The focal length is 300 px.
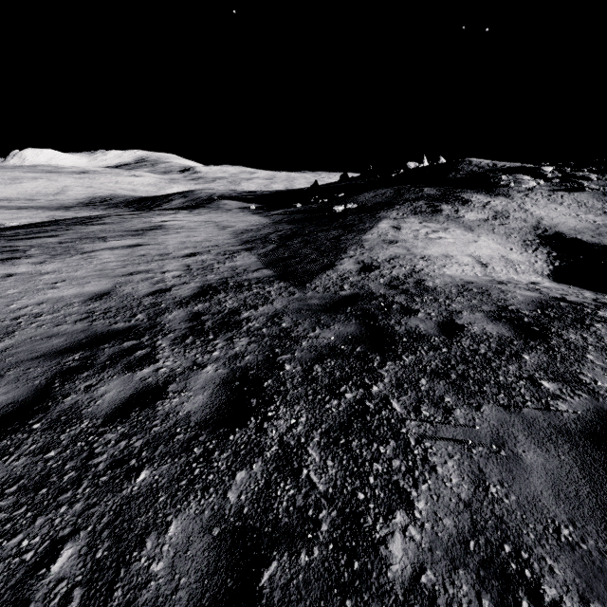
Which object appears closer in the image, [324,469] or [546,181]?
[324,469]

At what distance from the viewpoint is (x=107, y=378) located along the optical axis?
3.50 meters

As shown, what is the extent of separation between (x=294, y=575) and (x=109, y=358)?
347 centimetres

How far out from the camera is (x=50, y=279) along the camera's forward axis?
7.36 m

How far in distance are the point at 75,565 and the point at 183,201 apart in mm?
73640

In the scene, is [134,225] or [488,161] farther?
[488,161]

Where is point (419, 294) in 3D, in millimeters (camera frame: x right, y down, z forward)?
(2336, -181, 6102)

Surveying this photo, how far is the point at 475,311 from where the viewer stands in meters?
5.10

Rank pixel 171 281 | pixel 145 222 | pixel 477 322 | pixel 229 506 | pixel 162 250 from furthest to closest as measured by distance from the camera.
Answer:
pixel 145 222 → pixel 162 250 → pixel 171 281 → pixel 477 322 → pixel 229 506

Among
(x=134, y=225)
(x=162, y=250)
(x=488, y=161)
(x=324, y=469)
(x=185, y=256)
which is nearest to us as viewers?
(x=324, y=469)

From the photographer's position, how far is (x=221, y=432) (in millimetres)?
2629

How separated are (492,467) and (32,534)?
3.06m

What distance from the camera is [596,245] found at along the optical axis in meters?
12.6

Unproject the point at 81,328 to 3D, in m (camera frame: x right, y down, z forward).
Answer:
(-3.58, 0.40, 4.89)

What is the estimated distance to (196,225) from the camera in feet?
56.9

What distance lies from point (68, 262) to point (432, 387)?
10.2 meters

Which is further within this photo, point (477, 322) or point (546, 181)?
point (546, 181)

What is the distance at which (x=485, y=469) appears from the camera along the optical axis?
2.17 meters

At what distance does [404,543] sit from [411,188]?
29499 millimetres

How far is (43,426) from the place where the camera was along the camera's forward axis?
279cm

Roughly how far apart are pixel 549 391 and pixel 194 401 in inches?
139

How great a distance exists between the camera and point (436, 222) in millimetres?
15352

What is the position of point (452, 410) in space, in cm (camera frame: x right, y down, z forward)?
(137, 98, 277)
